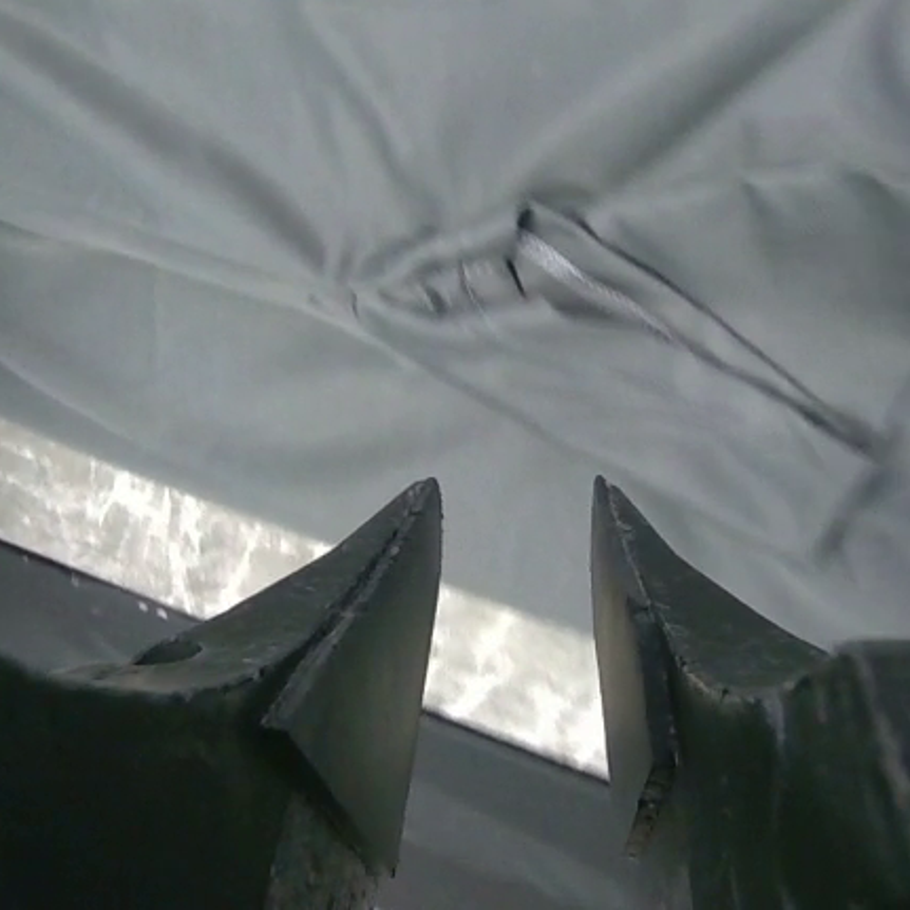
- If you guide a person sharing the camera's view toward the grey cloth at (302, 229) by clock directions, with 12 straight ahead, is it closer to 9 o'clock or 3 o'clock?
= 9 o'clock
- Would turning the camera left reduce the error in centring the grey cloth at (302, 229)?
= yes
